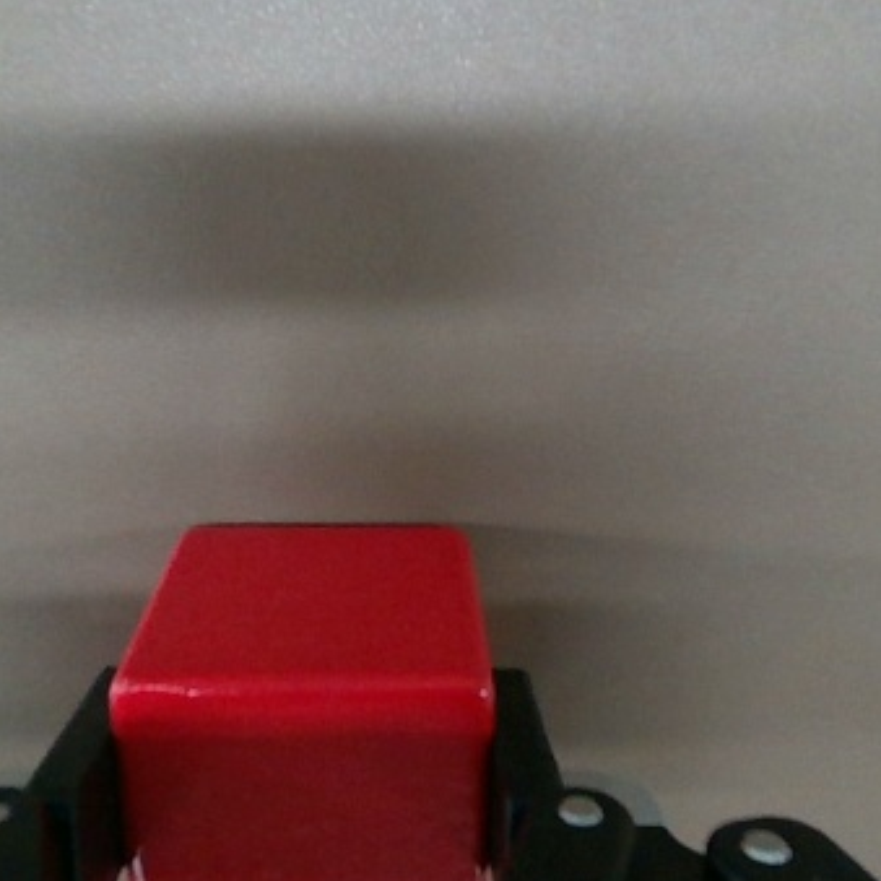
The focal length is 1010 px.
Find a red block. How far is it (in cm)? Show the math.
Location: (305, 674)
Endpoints: (118, 739), (489, 739)
Size in the image = 489 − 118 = 371 px
Physical size ≈ 4.7 cm
Distance from the camera = focal length × physical size ÷ size in the image = 1010 × 4.7 ÷ 371 = 12.8 cm
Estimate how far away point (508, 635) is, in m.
0.177
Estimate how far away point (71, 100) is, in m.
0.153
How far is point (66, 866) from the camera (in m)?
0.119
